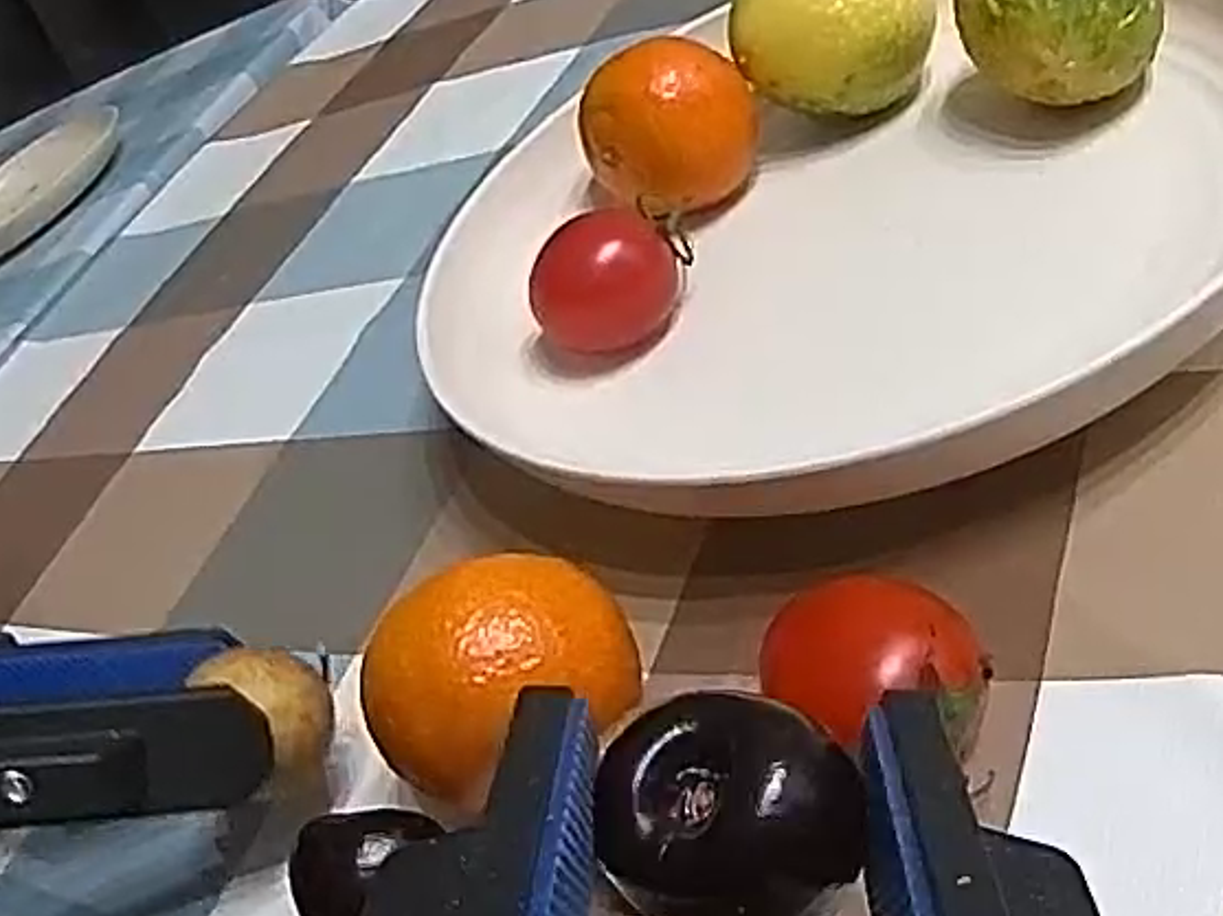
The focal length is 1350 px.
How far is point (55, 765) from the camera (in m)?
0.170
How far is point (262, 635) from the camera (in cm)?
26.6
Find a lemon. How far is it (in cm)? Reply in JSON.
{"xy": [835, 14], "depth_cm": 29.8}
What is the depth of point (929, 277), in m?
0.265
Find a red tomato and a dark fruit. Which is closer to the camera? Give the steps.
Red tomato: pixel (859, 638), depth ~ 17.2 cm
Dark fruit: pixel (725, 796), depth ~ 11.1 cm
Compare the depths: 11.1 < 17.2
Answer: dark fruit
